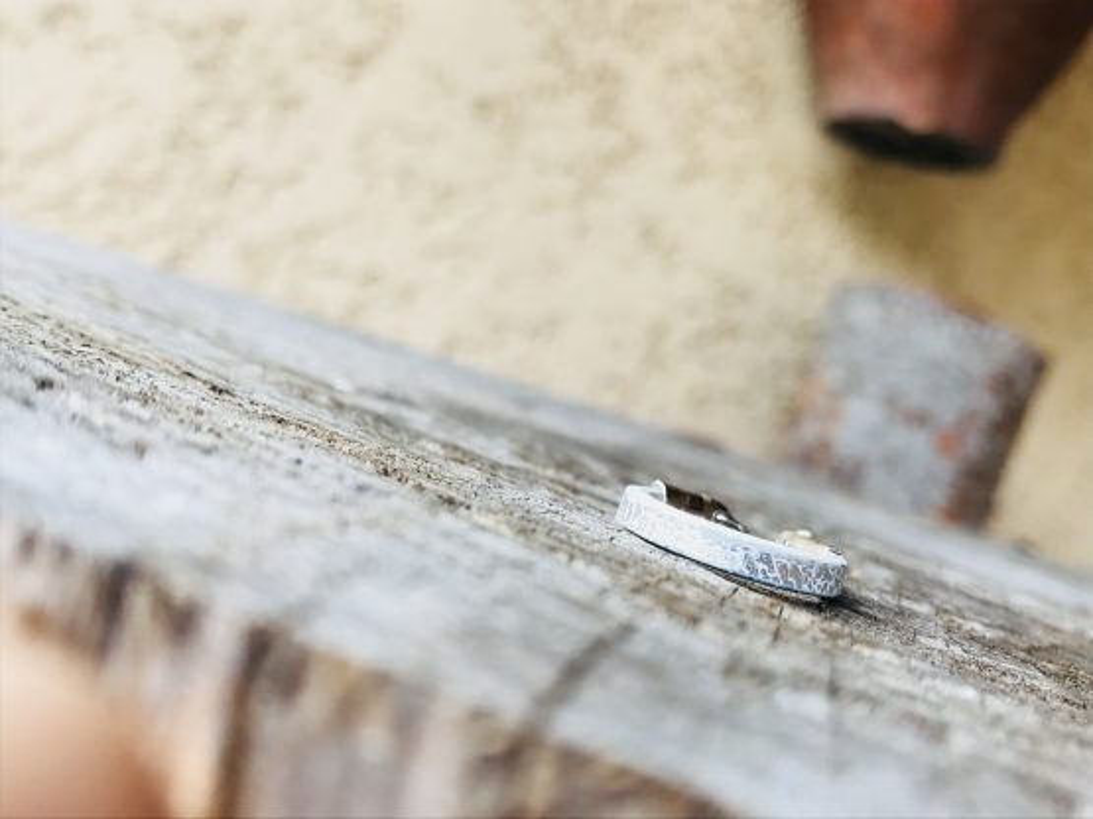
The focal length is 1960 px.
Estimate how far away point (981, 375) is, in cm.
32.0
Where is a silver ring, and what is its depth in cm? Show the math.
Position in the image: (729, 542)
Opposite edges: (619, 503), (841, 581)
Apparent size = sqrt((841 - 619)^2 + (581 - 503)^2) = 235 px
True size ≈ 1.8 cm
Depth = focal length * true size / apparent size = 1960 * 1.8 / 235 = 15.0 cm
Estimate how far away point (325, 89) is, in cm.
31.3
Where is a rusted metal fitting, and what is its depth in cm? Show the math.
Position in the image: (914, 402)
Opposite edges: (814, 365), (1013, 440)
Apparent size = sqrt((1013 - 814)^2 + (440 - 365)^2) = 213 px
True size ≈ 3.5 cm
Depth = focal length * true size / apparent size = 1960 * 3.5 / 213 = 32.2 cm
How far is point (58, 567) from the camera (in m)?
0.117
